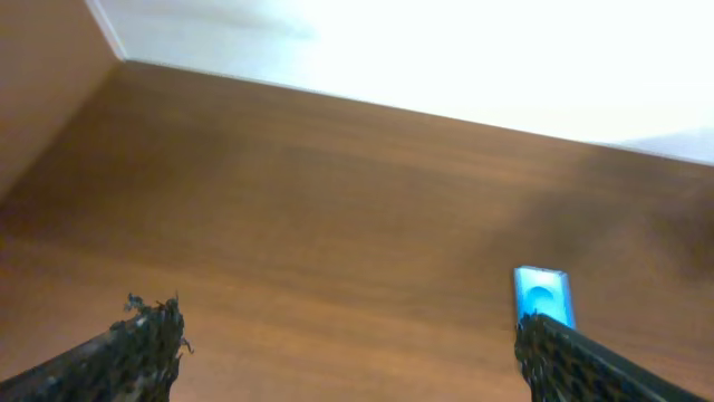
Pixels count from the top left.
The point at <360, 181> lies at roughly 62.9 cm from the camera.
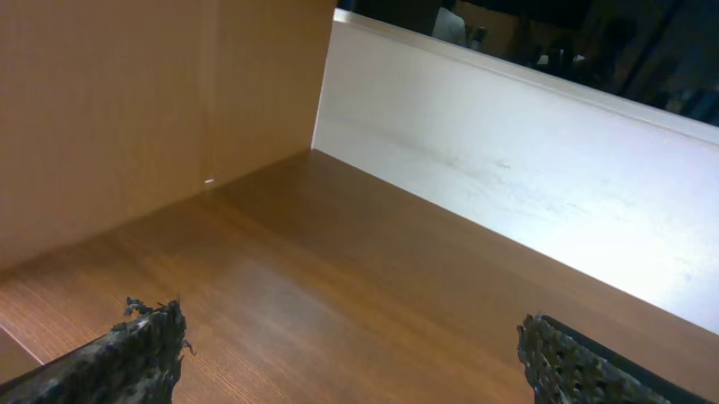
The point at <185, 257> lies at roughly 58.4 cm from the camera.
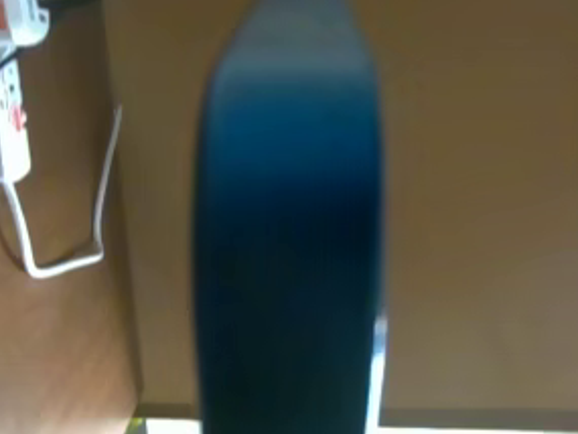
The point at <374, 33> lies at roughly 83.7 cm from the camera.
